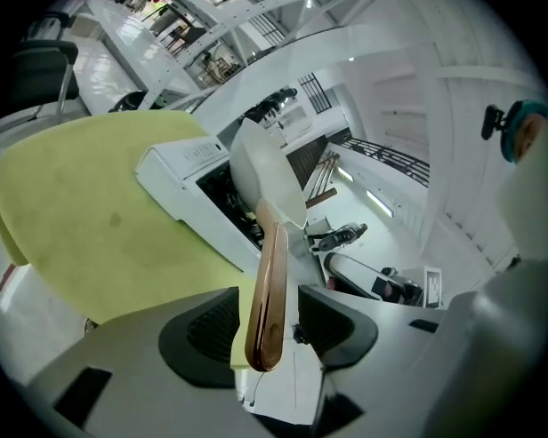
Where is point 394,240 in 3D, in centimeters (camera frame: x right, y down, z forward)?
(290.5, 50.1, 260.7)

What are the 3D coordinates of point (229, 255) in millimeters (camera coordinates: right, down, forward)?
(-94, 78, 274)

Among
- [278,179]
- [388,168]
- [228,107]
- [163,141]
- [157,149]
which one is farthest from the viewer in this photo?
[388,168]

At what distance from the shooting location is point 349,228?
2625mm

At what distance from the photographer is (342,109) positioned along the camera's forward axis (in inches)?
196.47

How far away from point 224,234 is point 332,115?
6.92 m

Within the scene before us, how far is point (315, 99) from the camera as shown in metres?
4.42

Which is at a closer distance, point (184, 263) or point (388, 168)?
point (184, 263)

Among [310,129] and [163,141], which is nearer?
[163,141]

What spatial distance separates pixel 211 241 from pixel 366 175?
4389mm

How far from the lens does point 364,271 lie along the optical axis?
0.424 ft

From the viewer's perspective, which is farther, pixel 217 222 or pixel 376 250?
pixel 376 250

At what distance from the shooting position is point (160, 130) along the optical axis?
9.90 inches

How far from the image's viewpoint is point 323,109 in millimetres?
4721

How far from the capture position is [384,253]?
2599mm

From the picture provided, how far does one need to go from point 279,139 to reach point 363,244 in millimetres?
3346

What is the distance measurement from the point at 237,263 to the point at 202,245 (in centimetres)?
8.7

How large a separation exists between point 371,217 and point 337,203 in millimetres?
1228

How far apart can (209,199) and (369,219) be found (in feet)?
13.62

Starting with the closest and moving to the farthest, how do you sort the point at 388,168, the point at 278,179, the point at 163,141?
the point at 163,141
the point at 278,179
the point at 388,168

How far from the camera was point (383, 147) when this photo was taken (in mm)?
3420

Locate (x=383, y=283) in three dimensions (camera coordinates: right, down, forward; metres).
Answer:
(0.125, 0.073, 0.119)

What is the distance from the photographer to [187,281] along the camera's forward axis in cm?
19.1
